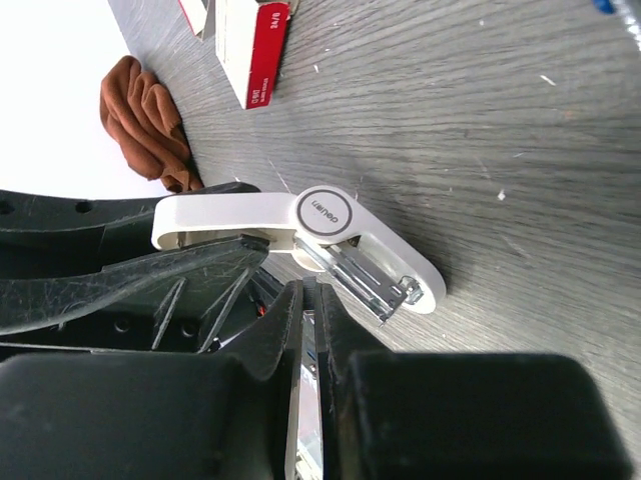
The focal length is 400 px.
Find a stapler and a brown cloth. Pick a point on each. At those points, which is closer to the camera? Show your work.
Stapler: at (331, 234), depth ≈ 14.6 cm
Brown cloth: at (141, 119), depth ≈ 45.0 cm
Comparison: 14.6 < 45.0
Closer to the camera: stapler
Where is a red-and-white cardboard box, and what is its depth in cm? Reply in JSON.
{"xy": [250, 25], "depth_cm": 15.7}
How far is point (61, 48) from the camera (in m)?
0.547
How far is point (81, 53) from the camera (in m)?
0.560
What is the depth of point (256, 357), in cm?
7.8
